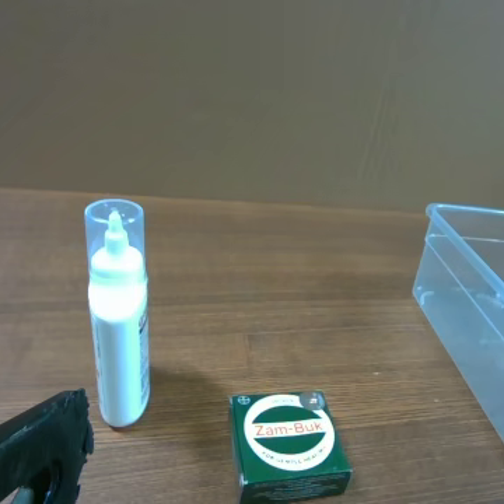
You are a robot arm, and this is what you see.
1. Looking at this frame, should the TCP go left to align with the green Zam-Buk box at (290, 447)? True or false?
true
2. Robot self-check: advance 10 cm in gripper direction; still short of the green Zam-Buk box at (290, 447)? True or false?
true
